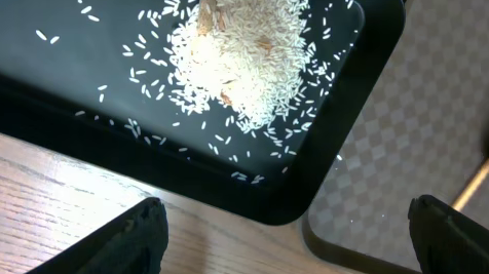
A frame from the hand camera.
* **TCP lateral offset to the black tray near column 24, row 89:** left 16.9 cm
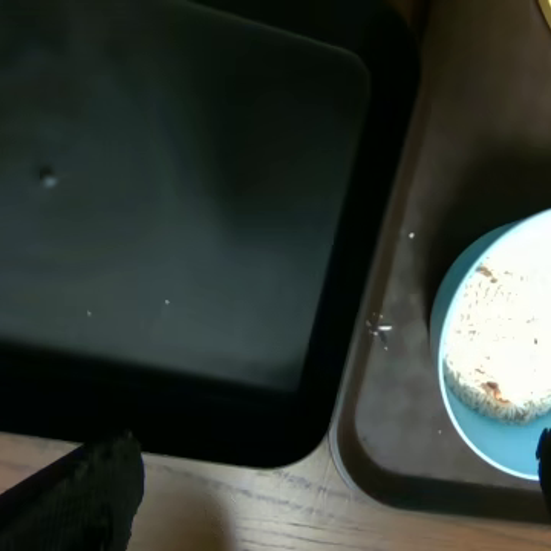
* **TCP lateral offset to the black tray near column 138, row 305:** left 8.8 cm
